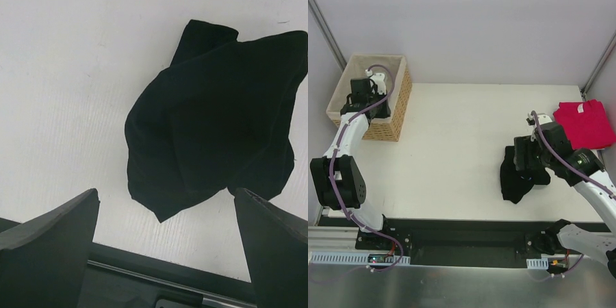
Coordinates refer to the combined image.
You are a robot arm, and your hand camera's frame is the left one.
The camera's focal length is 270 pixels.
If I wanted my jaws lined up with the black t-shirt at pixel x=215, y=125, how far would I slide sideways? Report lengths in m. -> 0.044 metres right.
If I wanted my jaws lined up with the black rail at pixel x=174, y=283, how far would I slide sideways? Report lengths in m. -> 0.010 metres right.
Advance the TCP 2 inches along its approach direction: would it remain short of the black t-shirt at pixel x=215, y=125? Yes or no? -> Yes.
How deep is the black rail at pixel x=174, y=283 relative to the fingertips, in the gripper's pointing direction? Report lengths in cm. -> Roughly 2.8 centimetres.
